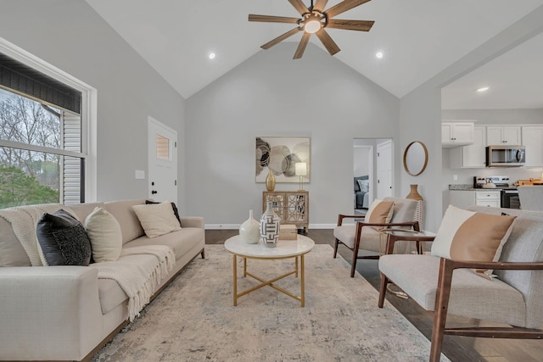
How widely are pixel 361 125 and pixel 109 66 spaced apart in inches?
176

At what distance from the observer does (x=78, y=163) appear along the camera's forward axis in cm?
255

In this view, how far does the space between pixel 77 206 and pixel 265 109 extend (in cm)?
389

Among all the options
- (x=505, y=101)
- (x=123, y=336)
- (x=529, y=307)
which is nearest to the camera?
(x=529, y=307)

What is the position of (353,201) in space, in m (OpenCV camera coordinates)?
(1.72, 0.43, 5.17)

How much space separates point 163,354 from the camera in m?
1.41

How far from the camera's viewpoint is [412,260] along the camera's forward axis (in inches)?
67.9

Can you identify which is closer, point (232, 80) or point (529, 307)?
point (529, 307)

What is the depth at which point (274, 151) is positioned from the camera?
514 centimetres

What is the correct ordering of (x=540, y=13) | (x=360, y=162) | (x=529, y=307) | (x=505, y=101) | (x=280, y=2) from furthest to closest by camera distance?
(x=360, y=162) > (x=505, y=101) > (x=280, y=2) > (x=540, y=13) > (x=529, y=307)

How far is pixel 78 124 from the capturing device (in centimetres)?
255

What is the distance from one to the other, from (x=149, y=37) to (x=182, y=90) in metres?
1.54

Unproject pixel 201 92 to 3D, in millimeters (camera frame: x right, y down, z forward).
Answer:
(-1471, -1854, 5168)

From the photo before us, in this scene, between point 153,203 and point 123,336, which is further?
point 153,203

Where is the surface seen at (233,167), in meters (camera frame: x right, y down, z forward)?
(-0.79, -0.29, 5.16)

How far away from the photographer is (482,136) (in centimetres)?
498

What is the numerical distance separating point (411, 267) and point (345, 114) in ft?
13.6

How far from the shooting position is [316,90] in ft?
17.0

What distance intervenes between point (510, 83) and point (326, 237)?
13.3 ft

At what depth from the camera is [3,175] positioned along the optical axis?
1.85 m

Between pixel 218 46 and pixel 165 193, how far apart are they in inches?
106

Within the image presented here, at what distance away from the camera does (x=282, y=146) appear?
514 cm

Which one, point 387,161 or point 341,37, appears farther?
point 387,161
